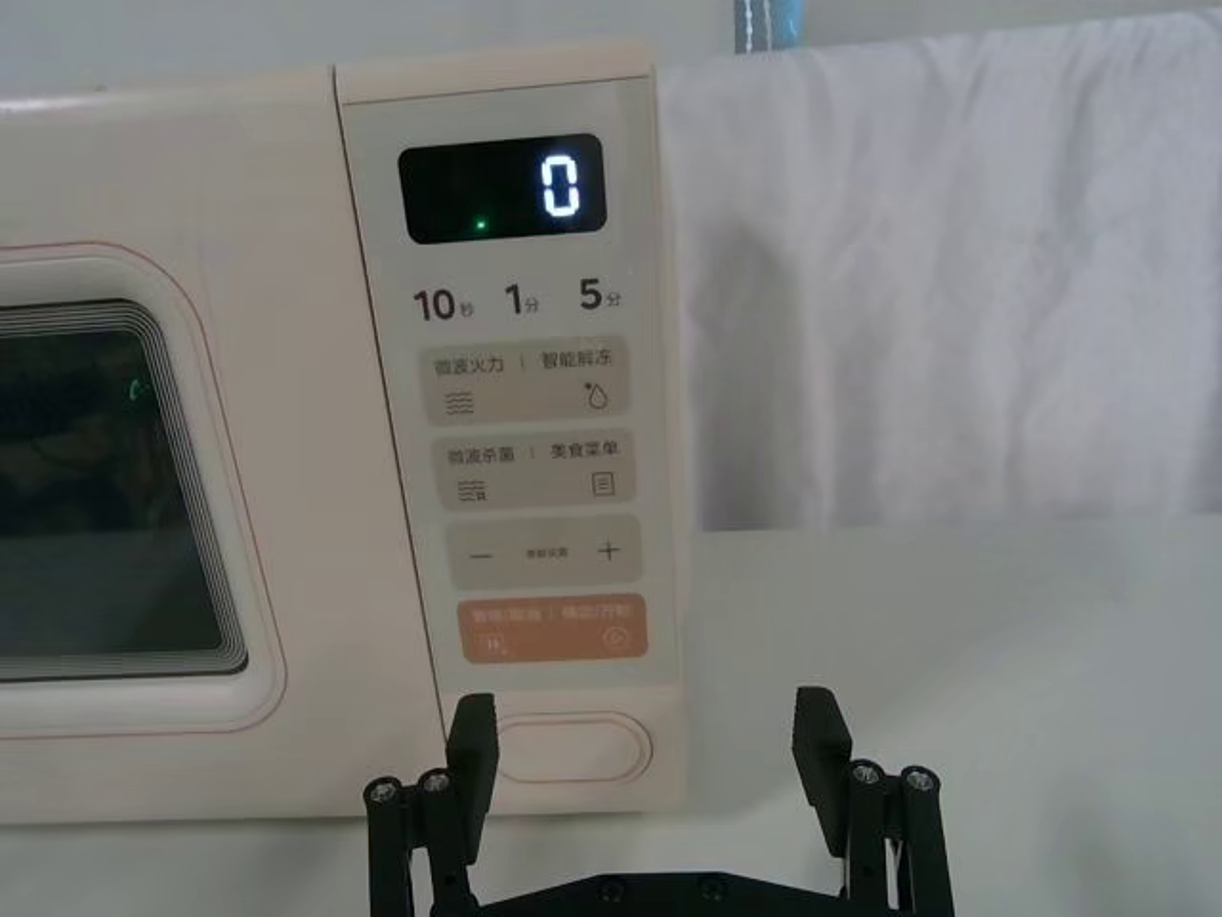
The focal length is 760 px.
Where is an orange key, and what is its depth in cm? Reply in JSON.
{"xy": [548, 627], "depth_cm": 23.5}
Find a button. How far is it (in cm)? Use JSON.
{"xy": [566, 751], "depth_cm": 25.1}
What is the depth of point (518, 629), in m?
0.236
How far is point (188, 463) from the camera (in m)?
0.227
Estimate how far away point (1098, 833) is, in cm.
25.7
